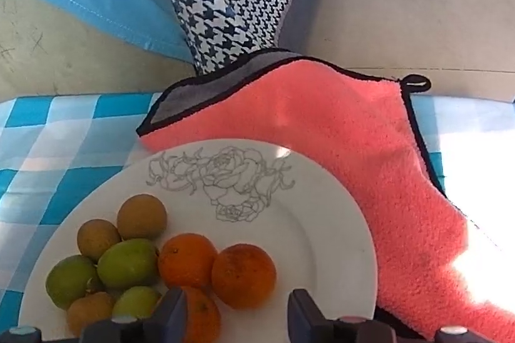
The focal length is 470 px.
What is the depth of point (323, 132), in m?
0.273
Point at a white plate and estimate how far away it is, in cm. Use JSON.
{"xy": [232, 191], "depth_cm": 28.0}
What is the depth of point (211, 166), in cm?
29.2
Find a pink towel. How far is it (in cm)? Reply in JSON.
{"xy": [353, 124], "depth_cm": 26.3}
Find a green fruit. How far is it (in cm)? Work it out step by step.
Location: (127, 265)
Edge pixels: (97, 271), (157, 257)
Apparent size = √((157 − 97)² + (271 − 257)²) = 62 px
Actual size ≈ 3.4 cm
Depth = focal length × actual size ÷ apparent size = 470 × 3.4 ÷ 62 = 25.8 cm
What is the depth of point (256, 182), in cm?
27.4
